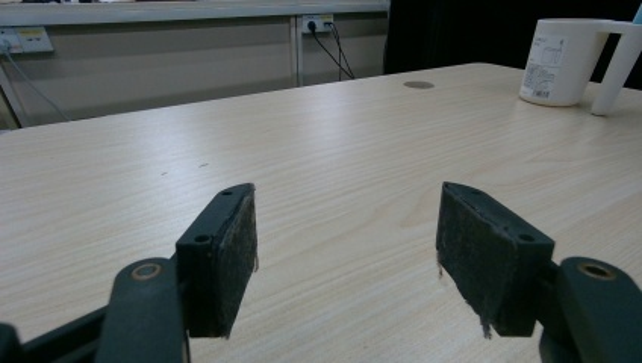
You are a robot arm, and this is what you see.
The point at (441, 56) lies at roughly 140.6 centimeters from the camera.
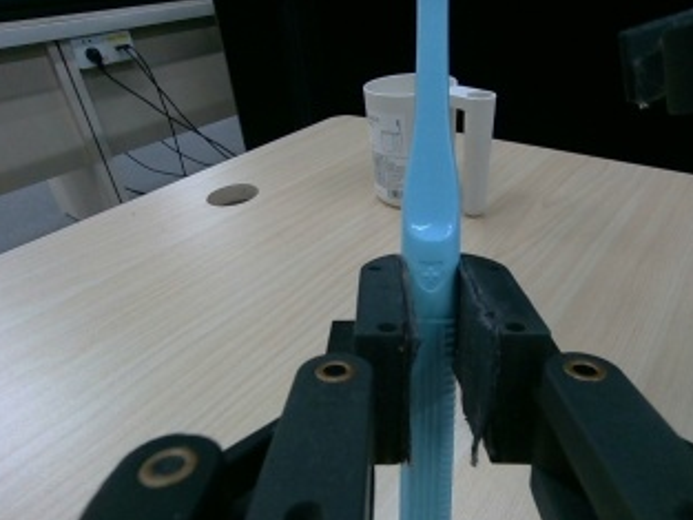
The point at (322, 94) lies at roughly 144.5 centimeters from the camera.
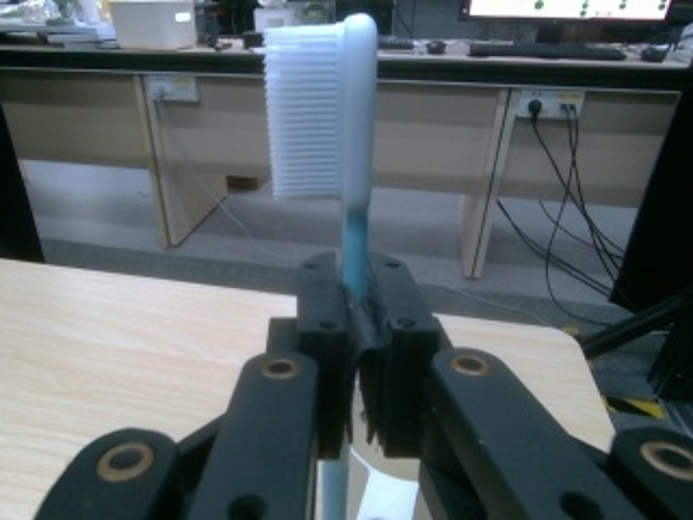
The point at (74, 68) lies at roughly 118.0 centimeters from the camera.
